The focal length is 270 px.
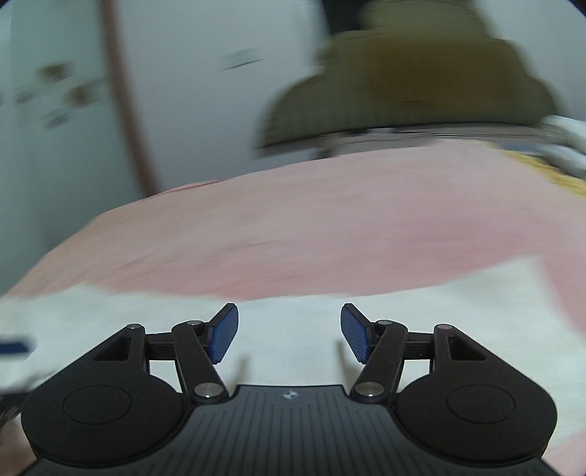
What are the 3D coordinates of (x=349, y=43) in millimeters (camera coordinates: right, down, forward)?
(280, -982, 1045)

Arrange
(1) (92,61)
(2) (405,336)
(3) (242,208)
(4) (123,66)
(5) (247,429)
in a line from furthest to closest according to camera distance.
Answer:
(4) (123,66) → (1) (92,61) → (3) (242,208) → (2) (405,336) → (5) (247,429)

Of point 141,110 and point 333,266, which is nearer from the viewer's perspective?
point 333,266

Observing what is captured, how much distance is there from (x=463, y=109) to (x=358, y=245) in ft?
4.355

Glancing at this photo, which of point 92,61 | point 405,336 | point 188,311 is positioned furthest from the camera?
point 92,61

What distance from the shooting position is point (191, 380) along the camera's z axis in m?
0.060

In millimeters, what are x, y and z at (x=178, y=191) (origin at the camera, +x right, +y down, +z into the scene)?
(-308, -146, 693)

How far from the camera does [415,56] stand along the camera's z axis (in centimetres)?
100.6

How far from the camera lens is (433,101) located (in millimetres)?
1105

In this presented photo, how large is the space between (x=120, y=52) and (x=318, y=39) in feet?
3.945

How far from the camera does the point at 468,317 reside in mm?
179

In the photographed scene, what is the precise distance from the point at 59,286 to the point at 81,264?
73 mm

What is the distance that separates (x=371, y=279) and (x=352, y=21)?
145.6 centimetres

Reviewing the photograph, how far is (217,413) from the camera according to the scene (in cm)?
4.7

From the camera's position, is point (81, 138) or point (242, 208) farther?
point (81, 138)

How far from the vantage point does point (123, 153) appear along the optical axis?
1311 mm

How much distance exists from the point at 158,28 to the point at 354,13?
1.107 metres

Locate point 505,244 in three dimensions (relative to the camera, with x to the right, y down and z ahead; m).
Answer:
(0.241, -0.001, 0.239)

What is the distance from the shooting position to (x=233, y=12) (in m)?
1.043

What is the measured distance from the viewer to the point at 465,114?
1.094 m

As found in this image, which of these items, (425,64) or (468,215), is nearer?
(468,215)

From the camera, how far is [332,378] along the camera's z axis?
0.554 ft

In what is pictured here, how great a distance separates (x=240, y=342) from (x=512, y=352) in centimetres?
21.3
